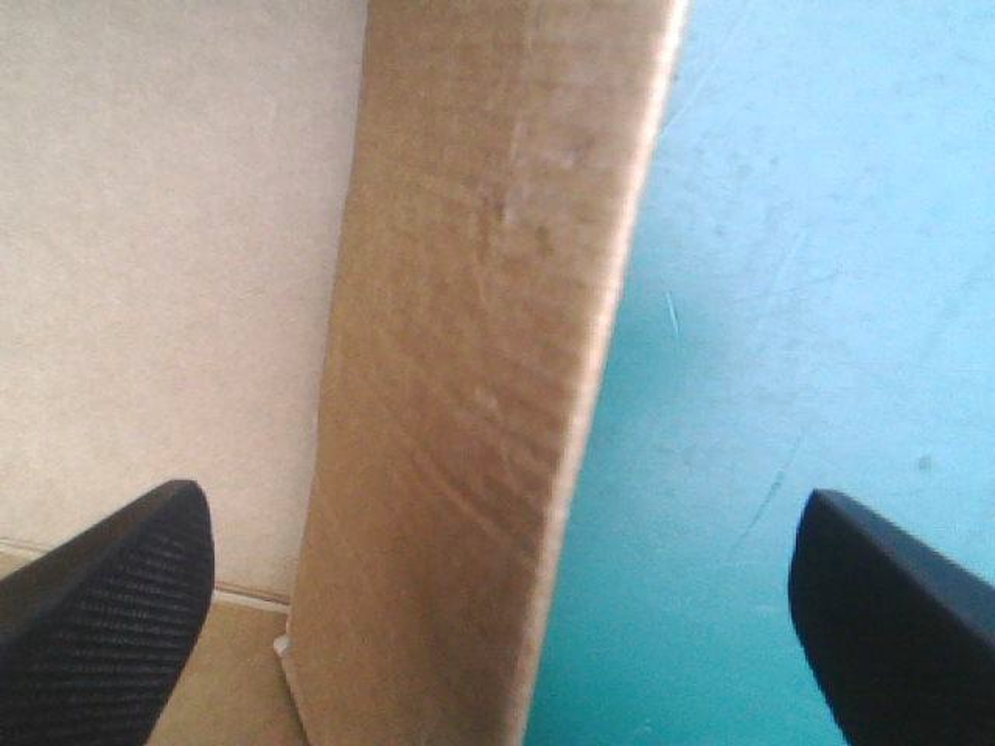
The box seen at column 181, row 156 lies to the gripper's left.
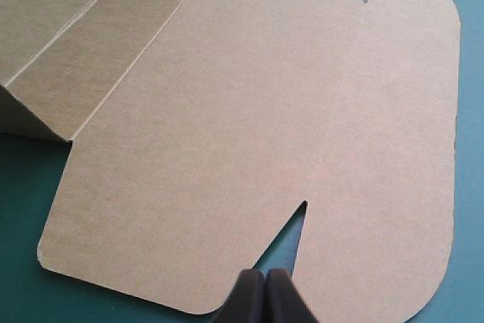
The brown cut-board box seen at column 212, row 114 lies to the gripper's left.
